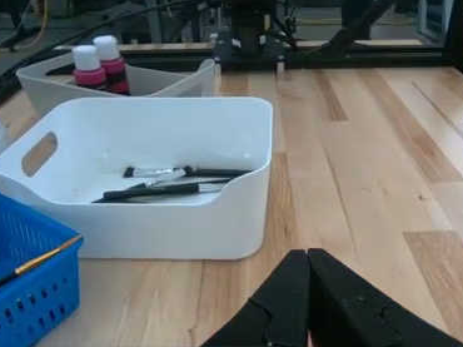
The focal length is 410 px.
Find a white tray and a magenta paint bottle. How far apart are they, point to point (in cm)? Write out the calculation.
White tray: at (205, 132), depth: about 39.1 cm
Magenta paint bottle: at (105, 43), depth: about 47.2 cm
Gap in the image plane: about 17.6 cm
Depth gap = 47.2 - 39.1 = 8.1 cm
Total distance = sqrt(gap in the image plane^2 + depth gap^2) = sqrt(17.6^2 + 8.1^2) = 19.4 cm
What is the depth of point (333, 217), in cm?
36.0
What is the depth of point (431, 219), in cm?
35.8
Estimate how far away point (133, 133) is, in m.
0.394
